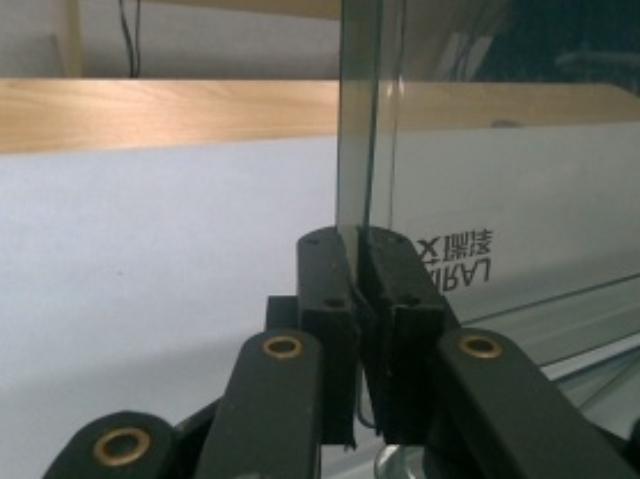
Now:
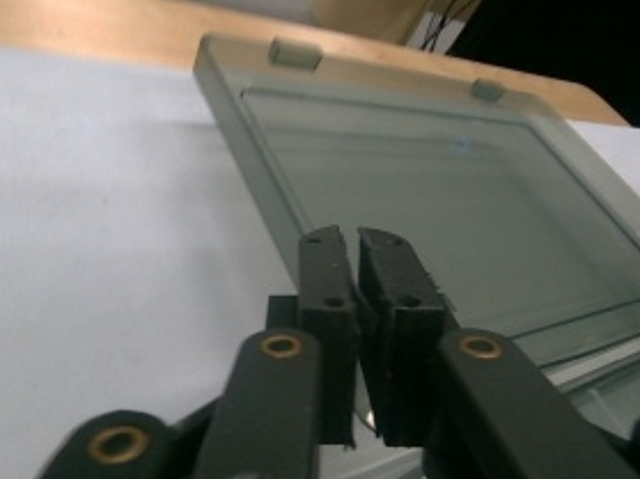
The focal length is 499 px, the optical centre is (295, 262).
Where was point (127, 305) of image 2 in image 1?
[141, 362]
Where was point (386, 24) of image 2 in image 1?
[414, 53]
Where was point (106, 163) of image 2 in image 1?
[122, 240]
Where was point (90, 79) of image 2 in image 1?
[107, 168]
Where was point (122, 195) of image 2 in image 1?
[136, 266]
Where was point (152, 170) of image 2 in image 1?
[162, 240]
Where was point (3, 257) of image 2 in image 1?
[36, 333]
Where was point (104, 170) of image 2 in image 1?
[120, 246]
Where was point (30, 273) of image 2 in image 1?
[59, 344]
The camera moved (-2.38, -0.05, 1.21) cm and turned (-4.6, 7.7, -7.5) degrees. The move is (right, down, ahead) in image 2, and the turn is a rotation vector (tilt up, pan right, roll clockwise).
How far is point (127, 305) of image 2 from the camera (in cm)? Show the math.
In image 1: (141, 362)
Lens distortion: small
With the camera's turn undone = (141, 362) rotated by (4.6, -7.7, 7.5) degrees = (56, 299)
Disparity in x = 56 − 127 = -71 px
Pixels from centre = 56 − 295 = -239 px
Depth = (focal length × move right − pixels from centre × move ahead) / disparity = (499 × (-2.38) − (-239) × 1.21) / (-71) = (-1187.62 − (-289.19)) / (-71) = -898.43 / (-71) = 12.7 cm
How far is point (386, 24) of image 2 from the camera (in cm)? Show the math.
In image 1: (414, 53)
Lens distortion: small
With the camera's turn undone = (414, 53) rotated by (4.6, -7.7, 7.5) degrees = (377, 24)
Disparity in x = 377 − 386 = -9 px, too small to triangulate
Estimated depth ≈ 169.7 cm
